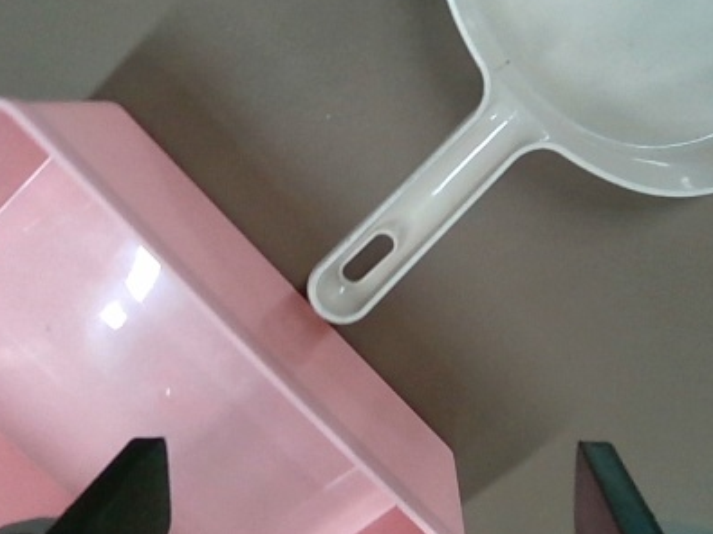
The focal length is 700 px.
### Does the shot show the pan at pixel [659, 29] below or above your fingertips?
above

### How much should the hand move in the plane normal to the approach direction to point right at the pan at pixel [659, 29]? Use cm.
right: 14, up: 14

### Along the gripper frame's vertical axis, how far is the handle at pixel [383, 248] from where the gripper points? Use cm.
up: 3

